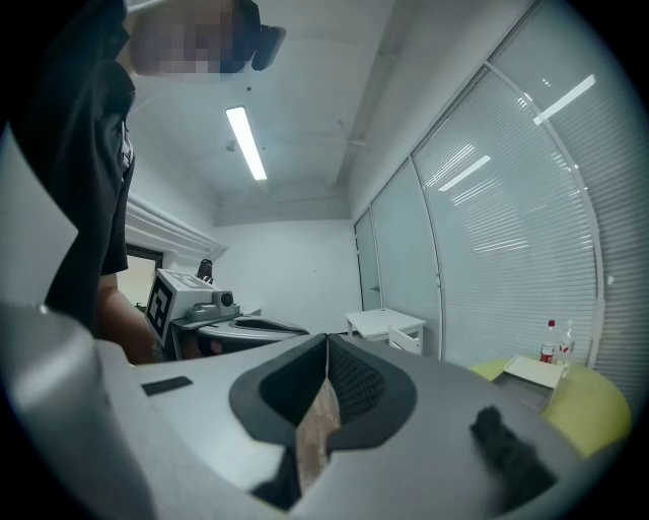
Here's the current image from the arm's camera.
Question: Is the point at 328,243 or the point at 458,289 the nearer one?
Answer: the point at 458,289

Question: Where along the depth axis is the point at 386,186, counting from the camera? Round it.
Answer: 1.9 meters

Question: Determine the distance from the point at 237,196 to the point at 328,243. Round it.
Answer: 2.5 meters

